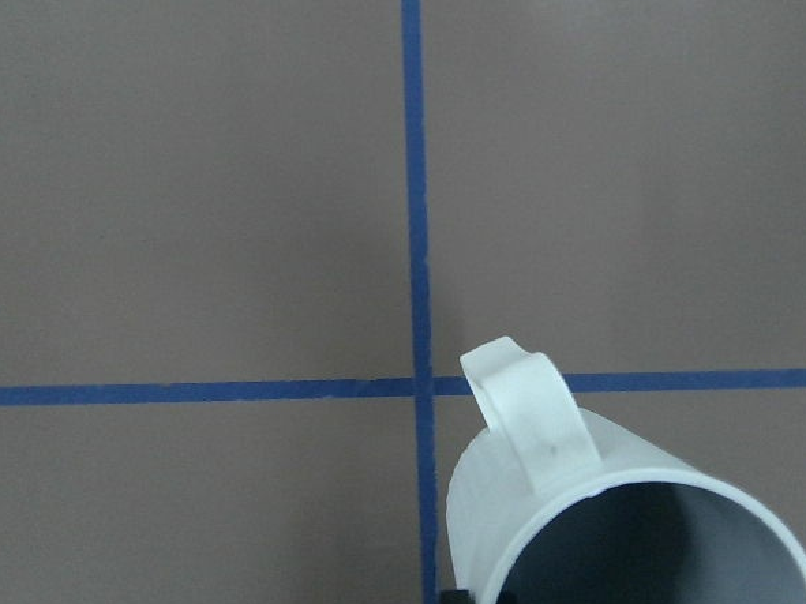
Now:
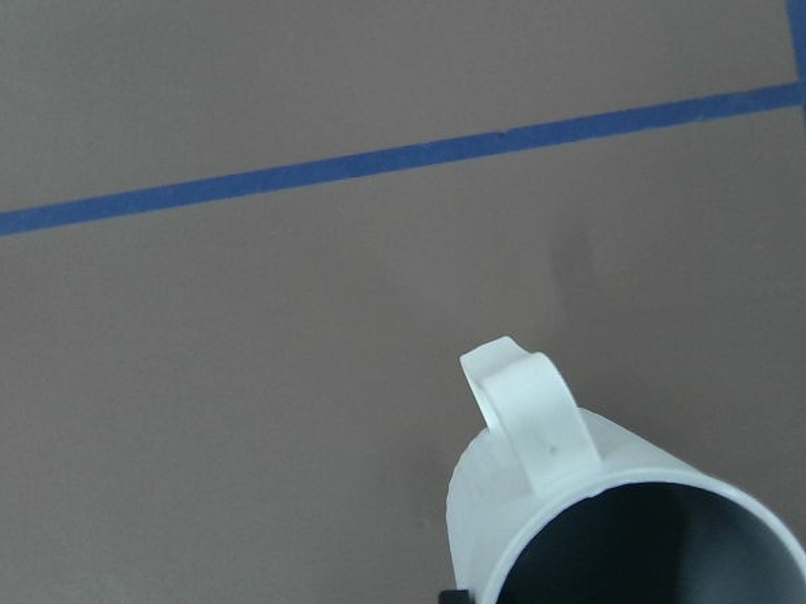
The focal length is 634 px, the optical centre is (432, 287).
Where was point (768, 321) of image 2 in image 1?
[363, 568]
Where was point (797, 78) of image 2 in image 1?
[414, 375]
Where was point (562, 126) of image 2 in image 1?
[218, 386]
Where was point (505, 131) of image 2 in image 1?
[171, 384]
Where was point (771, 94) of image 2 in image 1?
[390, 384]
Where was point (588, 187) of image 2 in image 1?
[232, 439]
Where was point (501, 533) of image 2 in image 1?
moved
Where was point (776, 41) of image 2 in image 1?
[400, 342]
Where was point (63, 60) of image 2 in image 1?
out of view
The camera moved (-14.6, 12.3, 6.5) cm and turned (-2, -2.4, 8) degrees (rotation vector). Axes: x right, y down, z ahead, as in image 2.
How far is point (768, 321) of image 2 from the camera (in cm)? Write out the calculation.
Same point in image 1: (363, 568)
Lens distortion: small
Without the rotation = (363, 568) rotated by (2, 2.4, -8) degrees = (428, 546)
Disparity in x = 428 - 768 = -340 px
Pixels from centre = 428 - 432 = -4 px
Depth = (focal length · move right - pixels from centre · move ahead) / disparity = (634 · (-14.6) - (-4) · 6.5) / (-340) = (-9256.4 - (-26)) / (-340) = -9230.4 / (-340) = 27.1 cm
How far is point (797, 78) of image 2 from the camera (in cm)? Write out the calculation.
Same point in image 1: (414, 375)
Lens distortion: small
Without the rotation = (414, 375) rotated by (2, 2.4, -8) degrees = (451, 352)
Disparity in x = 451 - 797 = -346 px
Pixels from centre = 451 - 432 = 19 px
Depth = (focal length · move right - pixels from centre · move ahead) / disparity = (634 · (-14.6) - 19 · 6.5) / (-346) = (-9256.4 - 123.5) / (-346) = -9379.9 / (-346) = 27.1 cm
